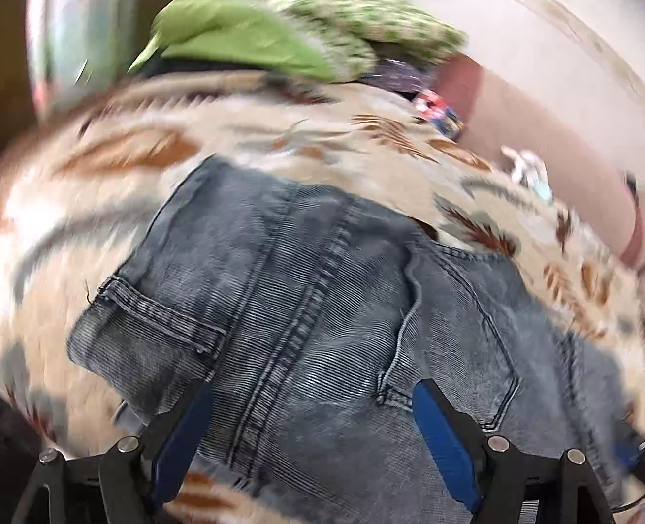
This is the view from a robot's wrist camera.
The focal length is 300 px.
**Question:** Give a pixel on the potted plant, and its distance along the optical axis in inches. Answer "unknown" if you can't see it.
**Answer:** unknown

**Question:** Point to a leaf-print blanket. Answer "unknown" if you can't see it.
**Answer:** <263, 127>

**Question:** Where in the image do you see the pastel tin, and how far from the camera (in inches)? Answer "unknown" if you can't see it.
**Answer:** unknown

